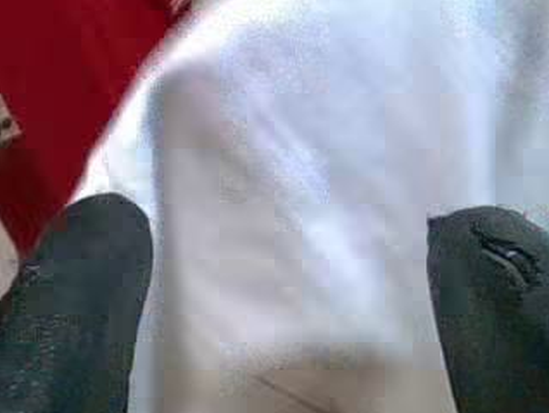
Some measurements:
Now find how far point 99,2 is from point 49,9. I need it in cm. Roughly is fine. The distance is about 5 cm.
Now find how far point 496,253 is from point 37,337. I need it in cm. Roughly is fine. The distance is about 5 cm.
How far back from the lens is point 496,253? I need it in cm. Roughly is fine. Point 496,253 sits about 8 cm away.
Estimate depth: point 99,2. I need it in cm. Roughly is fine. Roughly 66 cm from the viewpoint.
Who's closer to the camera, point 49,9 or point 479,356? It's point 479,356.
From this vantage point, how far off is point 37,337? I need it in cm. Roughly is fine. The depth is 7 cm.
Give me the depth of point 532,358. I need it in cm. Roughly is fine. Estimated at 7 cm.
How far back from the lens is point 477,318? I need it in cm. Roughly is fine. I'd estimate 8 cm.
